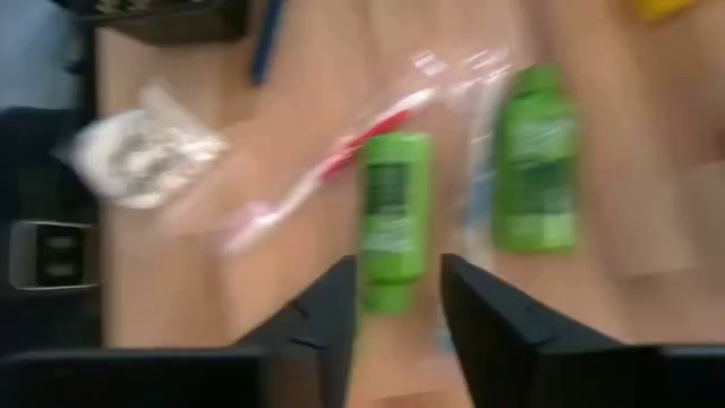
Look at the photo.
Q1. Tell me whether the green bottle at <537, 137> needs to go down or up in the image to reach the black basket at <177, 22>.
A1. up

Q2. The green bottle is fixed in place; which horizontal direction should the black basket at <177, 22> be shifted to reach it?
A2. right

